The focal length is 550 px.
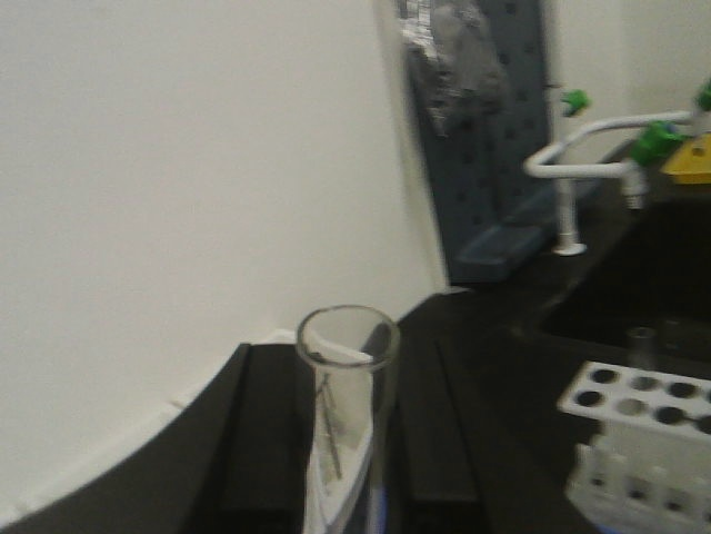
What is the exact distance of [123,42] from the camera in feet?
1.835

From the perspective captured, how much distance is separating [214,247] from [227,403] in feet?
1.884

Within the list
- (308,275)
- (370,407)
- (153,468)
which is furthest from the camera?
(308,275)

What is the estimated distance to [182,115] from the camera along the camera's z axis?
60.9cm

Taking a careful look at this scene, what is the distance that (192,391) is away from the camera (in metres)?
0.626

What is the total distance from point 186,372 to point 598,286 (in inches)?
25.56

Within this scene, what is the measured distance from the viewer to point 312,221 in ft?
2.463

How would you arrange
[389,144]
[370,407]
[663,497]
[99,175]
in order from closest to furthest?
[370,407]
[663,497]
[99,175]
[389,144]

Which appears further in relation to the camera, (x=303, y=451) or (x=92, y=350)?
(x=92, y=350)

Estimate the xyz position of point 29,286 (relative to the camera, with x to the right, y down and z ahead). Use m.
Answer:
(-0.294, 0.040, 0.518)

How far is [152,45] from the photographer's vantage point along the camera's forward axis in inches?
22.82

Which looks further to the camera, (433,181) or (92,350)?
(433,181)

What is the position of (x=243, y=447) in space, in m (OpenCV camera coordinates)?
(-0.015, 0.032, 0.086)

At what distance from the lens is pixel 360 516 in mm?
97

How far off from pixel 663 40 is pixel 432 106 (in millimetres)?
877

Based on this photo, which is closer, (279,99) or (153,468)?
(153,468)

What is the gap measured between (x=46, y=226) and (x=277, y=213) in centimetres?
27.2

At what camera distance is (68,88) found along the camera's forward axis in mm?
527

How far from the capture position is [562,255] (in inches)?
36.90

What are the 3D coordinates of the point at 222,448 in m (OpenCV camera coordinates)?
(-0.017, 0.030, 0.080)

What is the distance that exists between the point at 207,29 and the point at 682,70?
120.6 centimetres

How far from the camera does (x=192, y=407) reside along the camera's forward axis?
0.093 metres

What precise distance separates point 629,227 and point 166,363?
808mm
